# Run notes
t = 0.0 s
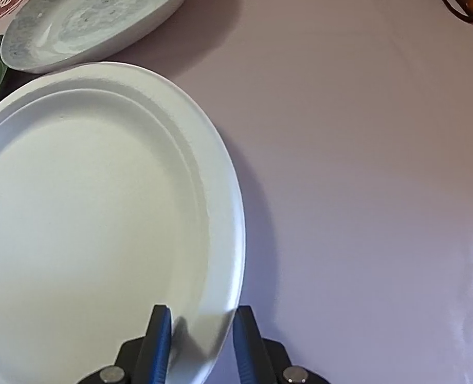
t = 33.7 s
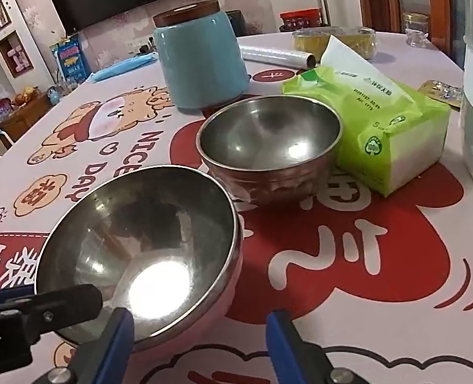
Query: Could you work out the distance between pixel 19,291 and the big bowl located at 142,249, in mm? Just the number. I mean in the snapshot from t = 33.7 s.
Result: 85
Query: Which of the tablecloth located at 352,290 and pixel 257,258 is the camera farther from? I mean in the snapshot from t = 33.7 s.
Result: pixel 257,258
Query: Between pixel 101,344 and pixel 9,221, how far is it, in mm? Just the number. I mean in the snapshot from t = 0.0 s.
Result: 97
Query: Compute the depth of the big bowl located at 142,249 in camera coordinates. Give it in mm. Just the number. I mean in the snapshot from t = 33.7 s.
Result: 192
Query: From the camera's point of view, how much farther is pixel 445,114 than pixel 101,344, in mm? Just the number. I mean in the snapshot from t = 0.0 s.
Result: 36
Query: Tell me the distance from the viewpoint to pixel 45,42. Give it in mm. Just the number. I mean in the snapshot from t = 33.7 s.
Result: 1964
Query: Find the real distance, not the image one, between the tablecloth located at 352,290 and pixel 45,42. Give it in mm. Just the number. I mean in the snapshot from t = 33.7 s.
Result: 2700
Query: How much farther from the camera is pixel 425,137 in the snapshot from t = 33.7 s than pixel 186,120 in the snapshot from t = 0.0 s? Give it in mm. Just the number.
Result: 75
